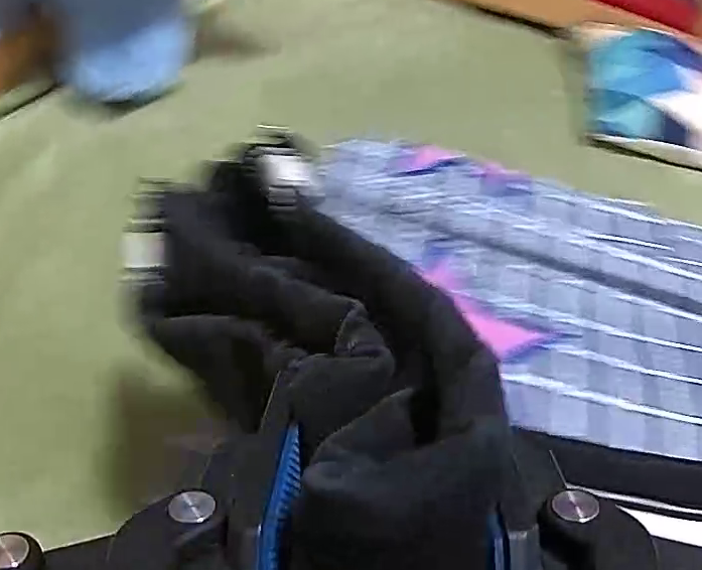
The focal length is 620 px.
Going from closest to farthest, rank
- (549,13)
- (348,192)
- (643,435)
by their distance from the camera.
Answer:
(643,435), (348,192), (549,13)

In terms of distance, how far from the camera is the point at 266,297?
155 millimetres

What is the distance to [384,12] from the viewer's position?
90.5 cm

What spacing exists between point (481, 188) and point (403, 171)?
2.81 inches

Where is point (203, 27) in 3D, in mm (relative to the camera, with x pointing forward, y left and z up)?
(782, 205, 348)

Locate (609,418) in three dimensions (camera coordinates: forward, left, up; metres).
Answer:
(0.368, -0.164, -0.088)

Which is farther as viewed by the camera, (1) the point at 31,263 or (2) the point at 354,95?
(2) the point at 354,95

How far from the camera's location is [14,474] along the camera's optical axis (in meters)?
0.270

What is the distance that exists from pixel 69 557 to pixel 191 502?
20 mm

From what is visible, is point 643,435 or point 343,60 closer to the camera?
point 643,435

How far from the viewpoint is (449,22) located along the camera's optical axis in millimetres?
912

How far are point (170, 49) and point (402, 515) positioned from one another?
610 mm

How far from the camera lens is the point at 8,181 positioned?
442 millimetres

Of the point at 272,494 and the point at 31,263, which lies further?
the point at 31,263

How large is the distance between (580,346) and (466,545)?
1.175ft

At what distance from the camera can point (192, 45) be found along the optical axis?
0.727 metres

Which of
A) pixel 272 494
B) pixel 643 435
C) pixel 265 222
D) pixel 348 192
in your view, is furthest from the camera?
pixel 348 192

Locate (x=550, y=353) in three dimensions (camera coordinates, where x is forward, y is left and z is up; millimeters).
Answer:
(407, -135, -49)

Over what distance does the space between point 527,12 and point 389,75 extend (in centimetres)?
39.0

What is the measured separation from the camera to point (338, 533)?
0.086 m

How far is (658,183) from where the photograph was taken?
0.664 metres

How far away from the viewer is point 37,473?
10.83 inches

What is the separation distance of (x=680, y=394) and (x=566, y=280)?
0.127 m
